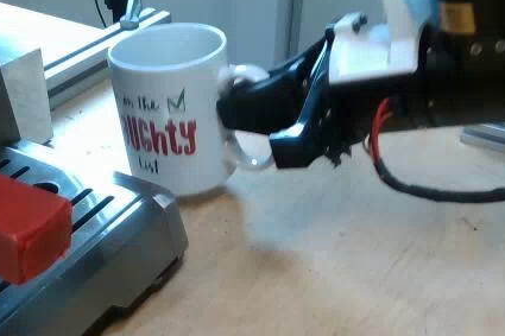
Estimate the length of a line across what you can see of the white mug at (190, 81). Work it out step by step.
True size ≈ 12.4 cm
Opposite edges: (178, 23), (212, 187)
Size in pixels = √((212 - 178)² + (187 - 23)²) = 167 px
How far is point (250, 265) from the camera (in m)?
0.471
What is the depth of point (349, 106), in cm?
40.5
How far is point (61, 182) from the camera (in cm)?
43.6
